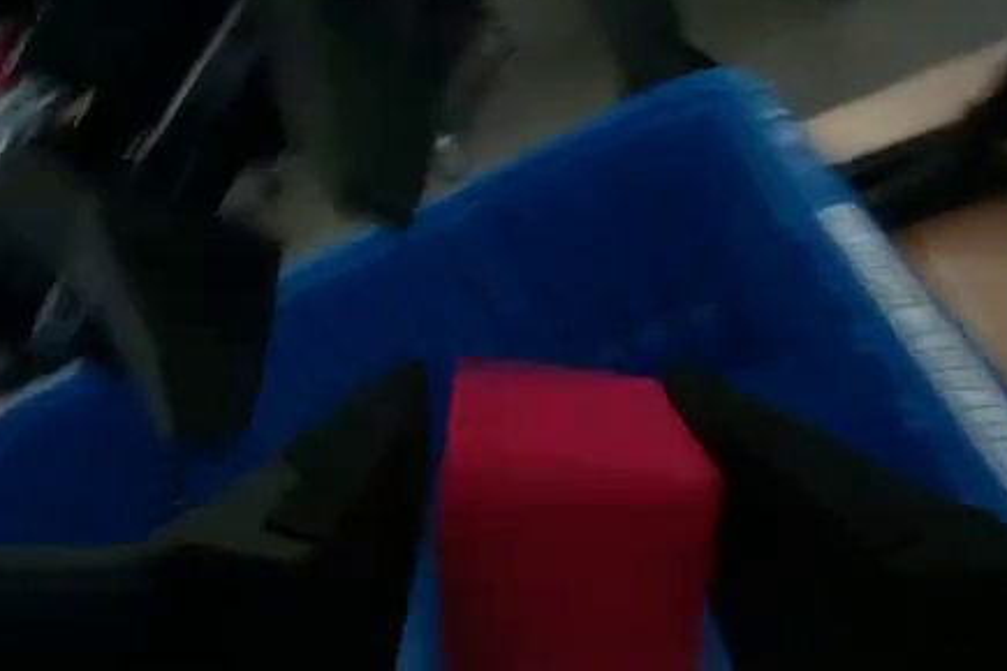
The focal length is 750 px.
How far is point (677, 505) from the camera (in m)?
0.078
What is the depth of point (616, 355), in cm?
47.7
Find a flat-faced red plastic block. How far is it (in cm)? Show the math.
Position in the image: (582, 484)
Endpoints: (438, 517), (716, 517)
Size in pixels = 716 − 438 = 278 px
Real size ≈ 2.9 cm
Depth = focal length × real size ÷ size in pixels = 750 × 2.9 ÷ 278 = 7.8 cm
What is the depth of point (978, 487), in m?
0.176
